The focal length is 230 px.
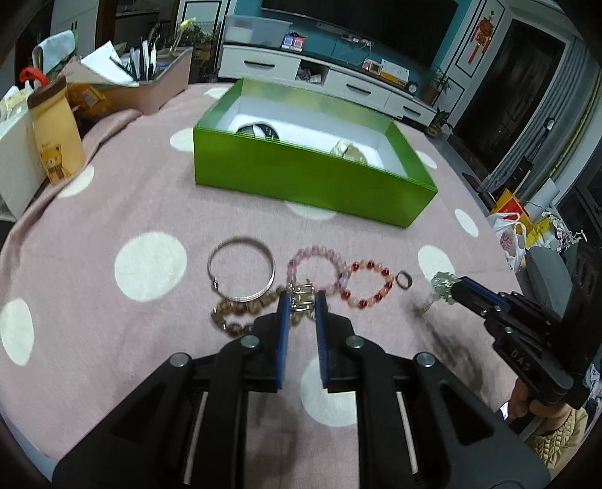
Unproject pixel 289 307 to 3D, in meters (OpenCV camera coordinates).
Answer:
(-0.006, 0.032, 0.105)

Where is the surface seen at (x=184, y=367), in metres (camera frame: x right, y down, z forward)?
(-0.038, 0.042, 0.060)

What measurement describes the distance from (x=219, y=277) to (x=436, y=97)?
2664 millimetres

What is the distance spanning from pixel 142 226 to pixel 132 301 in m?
0.08

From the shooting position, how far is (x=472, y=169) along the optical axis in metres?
2.06

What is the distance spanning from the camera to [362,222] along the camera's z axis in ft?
0.90

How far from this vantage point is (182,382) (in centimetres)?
5.4

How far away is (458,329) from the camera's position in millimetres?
215

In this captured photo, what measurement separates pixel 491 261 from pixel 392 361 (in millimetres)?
417

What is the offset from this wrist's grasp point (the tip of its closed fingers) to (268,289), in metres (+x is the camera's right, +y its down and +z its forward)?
(-0.027, 0.009, 0.060)

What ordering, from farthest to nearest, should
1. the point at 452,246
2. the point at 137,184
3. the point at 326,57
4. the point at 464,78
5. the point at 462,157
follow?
the point at 462,157, the point at 464,78, the point at 326,57, the point at 452,246, the point at 137,184

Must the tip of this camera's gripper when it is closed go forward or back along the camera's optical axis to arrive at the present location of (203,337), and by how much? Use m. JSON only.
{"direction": "forward", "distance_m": 0.020}

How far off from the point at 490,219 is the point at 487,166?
182.9 centimetres

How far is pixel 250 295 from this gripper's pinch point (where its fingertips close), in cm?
6.8

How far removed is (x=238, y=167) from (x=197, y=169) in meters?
0.05

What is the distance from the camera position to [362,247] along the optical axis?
0.817ft

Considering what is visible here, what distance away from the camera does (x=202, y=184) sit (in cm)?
23.6

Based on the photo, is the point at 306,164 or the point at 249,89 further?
the point at 249,89

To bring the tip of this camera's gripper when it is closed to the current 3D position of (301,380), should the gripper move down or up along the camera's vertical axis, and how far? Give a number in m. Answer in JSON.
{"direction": "down", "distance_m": 0.073}

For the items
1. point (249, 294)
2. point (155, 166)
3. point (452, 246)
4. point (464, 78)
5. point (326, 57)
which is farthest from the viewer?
point (464, 78)

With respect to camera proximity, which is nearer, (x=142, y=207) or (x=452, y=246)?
(x=142, y=207)

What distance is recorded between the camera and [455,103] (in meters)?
1.93

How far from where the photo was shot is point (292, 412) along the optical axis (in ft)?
0.44

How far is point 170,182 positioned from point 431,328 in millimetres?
333

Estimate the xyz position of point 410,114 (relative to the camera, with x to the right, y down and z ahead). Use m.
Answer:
(1.054, -1.191, 1.821)

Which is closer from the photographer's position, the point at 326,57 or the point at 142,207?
the point at 142,207

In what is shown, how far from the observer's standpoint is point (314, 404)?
141 millimetres
